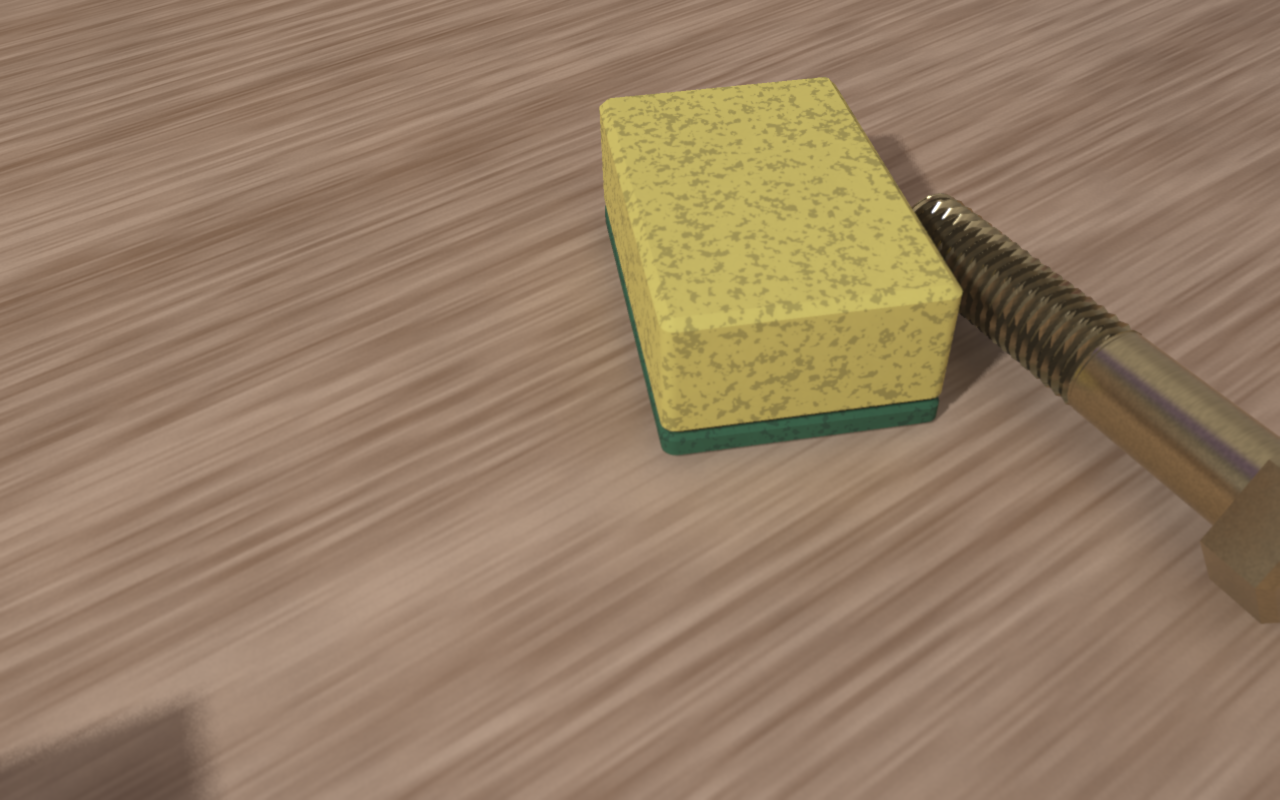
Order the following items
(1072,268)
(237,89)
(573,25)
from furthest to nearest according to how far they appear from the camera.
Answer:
(573,25)
(237,89)
(1072,268)

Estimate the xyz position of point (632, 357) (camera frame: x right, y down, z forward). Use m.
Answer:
(-0.002, -0.010, 0.257)

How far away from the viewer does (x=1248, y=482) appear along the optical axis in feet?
0.637

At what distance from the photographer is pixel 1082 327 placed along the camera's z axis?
0.223 m

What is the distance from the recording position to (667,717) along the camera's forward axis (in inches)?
7.43

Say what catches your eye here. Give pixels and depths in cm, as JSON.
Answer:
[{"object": "bolt", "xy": [1127, 397], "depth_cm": 21.2}]

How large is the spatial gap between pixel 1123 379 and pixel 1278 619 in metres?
0.049

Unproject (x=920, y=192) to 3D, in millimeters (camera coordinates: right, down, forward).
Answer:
(76, -56, 305)

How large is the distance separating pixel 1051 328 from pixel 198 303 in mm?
197

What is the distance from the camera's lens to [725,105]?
0.270 meters

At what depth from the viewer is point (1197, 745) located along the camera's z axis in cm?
18.2

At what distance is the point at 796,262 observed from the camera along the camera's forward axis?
222 millimetres

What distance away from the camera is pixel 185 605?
0.683 feet

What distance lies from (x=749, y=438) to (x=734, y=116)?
0.082m

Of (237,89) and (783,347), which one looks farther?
(237,89)

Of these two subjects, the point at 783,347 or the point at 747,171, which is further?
the point at 747,171

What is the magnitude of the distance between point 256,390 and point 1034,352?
0.550 ft

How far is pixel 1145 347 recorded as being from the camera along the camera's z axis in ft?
0.711
